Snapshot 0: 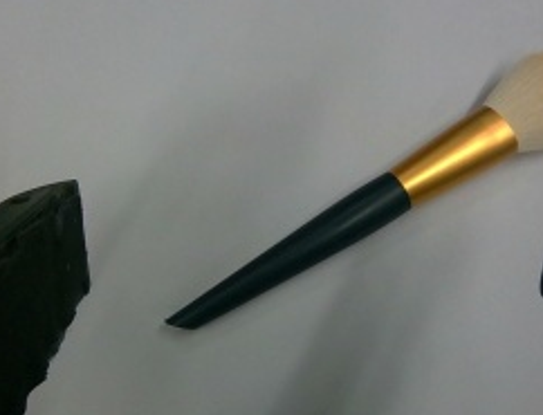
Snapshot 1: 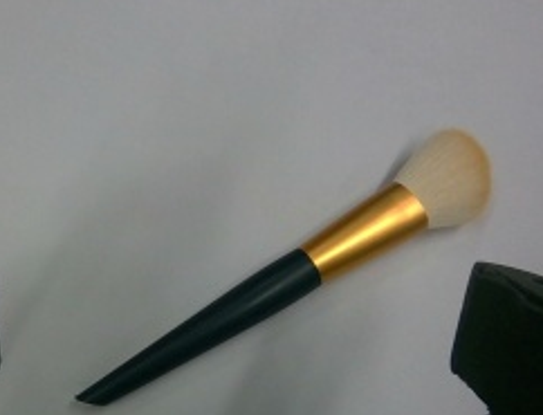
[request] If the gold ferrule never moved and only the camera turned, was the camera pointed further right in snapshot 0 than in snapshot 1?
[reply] no
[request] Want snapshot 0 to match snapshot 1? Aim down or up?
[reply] up
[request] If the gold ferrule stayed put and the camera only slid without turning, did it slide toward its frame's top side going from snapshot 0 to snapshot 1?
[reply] yes
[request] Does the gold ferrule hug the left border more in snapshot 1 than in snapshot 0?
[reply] yes
